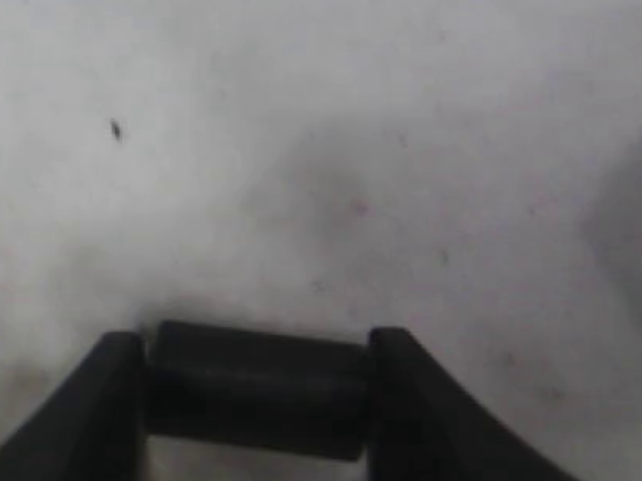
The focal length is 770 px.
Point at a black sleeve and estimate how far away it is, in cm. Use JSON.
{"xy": [257, 392], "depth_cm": 11.8}
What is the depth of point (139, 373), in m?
0.108
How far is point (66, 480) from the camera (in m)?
0.076
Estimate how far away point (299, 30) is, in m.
0.122
